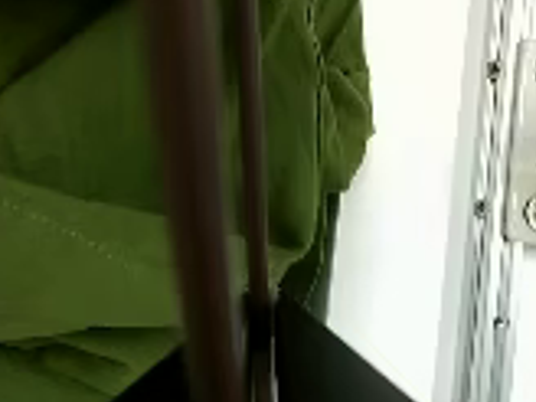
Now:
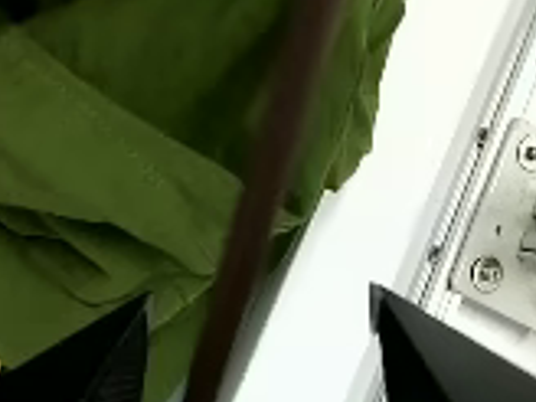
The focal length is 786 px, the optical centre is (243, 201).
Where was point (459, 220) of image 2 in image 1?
[495, 166]
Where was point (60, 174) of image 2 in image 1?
[28, 297]
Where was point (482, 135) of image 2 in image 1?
[492, 70]
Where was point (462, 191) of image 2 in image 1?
[489, 134]
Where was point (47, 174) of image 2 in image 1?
[14, 302]
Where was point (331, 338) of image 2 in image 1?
[396, 332]
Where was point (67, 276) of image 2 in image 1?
[89, 375]
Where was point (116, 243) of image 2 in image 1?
[123, 332]
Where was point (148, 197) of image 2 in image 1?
[131, 286]
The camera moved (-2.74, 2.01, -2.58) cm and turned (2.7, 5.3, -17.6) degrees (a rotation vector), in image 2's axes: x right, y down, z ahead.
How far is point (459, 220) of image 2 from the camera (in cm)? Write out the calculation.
In image 1: (495, 166)
Lens distortion: small
Corrected for the turn = (495, 166) rotated by (-2.7, -5.3, 17.6) degrees = (411, 268)
Disparity in x = 411 - 459 = -48 px
Pixels from centre = 411 - 243 = 168 px
Depth = (focal length * move right - pixels from centre * move ahead) / disparity = (786 * (-2.74) - 168 * (-2.58)) / (-48) = (-2153.64 - (-433.44)) / (-48) = -1720.2 / (-48) = 35.8 cm
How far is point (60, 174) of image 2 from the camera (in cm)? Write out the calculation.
In image 1: (28, 297)
Lens distortion: small
Corrected for the turn = (28, 297) rotated by (-2.7, -5.3, 17.6) degrees = (-78, 254)
Disparity in x = -78 - 60 = -138 px
Pixels from centre = -78 - 243 = -321 px
Depth = (focal length * move right - pixels from centre * move ahead) / disparity = (786 * (-2.74) - (-321) * (-2.58)) / (-138) = (-2153.64 - 828.18) / (-138) = -2981.82 / (-138) = 21.6 cm
